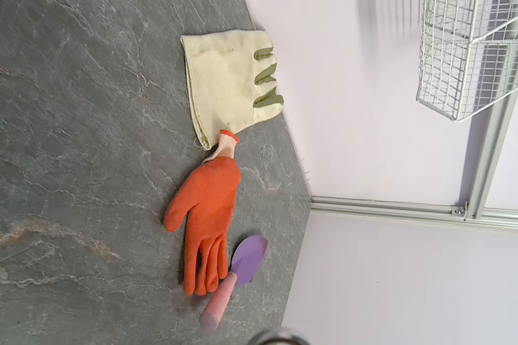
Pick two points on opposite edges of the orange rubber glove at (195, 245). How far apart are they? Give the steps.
Actual size ≈ 16.0 cm
Endpoints: (189, 294), (207, 159)
Size in pixels = √((207 − 189)² + (294 − 159)²) = 136 px
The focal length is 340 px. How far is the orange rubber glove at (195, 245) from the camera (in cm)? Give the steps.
Distance from the camera = focal length × actual size / size in pixels = 340 × 16.0 / 136 = 40.0 cm
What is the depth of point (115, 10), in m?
0.313
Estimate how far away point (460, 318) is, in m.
0.727
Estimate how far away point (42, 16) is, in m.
0.255
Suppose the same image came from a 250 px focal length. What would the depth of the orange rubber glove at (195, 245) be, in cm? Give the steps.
Distance from the camera = focal length × actual size / size in pixels = 250 × 16.0 / 136 = 29.4 cm
